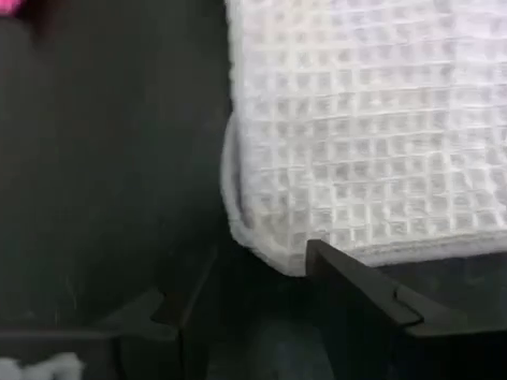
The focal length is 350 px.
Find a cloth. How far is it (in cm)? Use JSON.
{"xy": [385, 87], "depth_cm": 12.3}
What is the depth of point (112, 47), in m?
0.127
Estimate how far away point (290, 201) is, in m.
0.119
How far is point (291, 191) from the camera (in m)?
0.119
